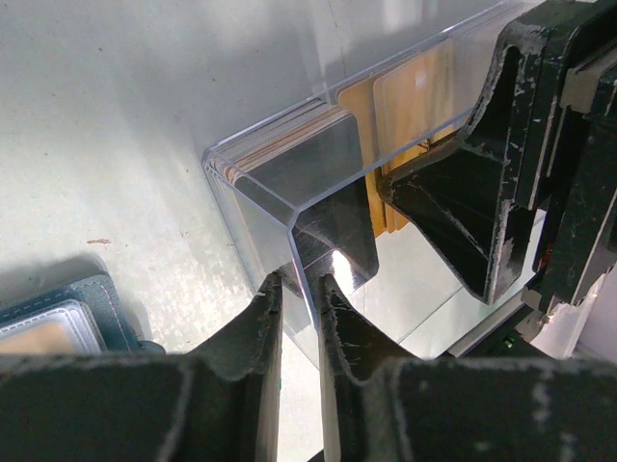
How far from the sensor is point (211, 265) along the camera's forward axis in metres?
0.181

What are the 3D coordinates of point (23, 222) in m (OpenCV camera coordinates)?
(-0.090, -0.003, 0.130)

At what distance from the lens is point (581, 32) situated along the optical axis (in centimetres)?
9.0

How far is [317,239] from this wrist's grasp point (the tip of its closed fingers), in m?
0.025

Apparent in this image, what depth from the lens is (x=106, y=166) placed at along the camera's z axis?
0.137m

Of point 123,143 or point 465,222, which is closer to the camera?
point 123,143

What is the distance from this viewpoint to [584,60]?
95mm

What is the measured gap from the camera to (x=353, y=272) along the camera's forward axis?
7.60 inches

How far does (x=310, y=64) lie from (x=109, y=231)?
101mm

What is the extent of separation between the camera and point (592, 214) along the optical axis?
0.110 meters

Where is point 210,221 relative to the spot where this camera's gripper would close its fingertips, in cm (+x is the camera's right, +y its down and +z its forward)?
(-3.8, -2.3, 2.2)

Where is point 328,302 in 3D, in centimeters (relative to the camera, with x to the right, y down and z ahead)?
(0.5, 2.0, 11.4)

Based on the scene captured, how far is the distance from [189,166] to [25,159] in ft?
0.170

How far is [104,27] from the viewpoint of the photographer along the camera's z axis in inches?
4.75

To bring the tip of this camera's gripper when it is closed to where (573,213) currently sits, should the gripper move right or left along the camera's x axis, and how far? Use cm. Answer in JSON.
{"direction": "right", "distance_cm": 7.5}

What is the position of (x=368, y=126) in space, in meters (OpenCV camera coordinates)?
(0.027, -0.047, 0.187)

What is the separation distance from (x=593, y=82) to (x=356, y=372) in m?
0.081

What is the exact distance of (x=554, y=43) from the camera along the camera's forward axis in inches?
3.57

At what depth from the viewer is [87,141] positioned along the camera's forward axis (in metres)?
0.131

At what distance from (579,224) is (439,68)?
0.120m

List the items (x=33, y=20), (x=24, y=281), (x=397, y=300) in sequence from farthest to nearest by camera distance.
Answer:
(x=397, y=300) > (x=24, y=281) > (x=33, y=20)

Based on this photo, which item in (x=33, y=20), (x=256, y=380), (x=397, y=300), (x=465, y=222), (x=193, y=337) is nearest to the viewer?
(x=256, y=380)

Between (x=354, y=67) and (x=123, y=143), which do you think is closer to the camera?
(x=123, y=143)

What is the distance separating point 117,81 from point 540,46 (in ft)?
0.386

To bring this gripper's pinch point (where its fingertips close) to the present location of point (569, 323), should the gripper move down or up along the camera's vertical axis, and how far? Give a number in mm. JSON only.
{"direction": "down", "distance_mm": 122}

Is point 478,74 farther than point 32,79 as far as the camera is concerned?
Yes

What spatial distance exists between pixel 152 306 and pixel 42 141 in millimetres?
77
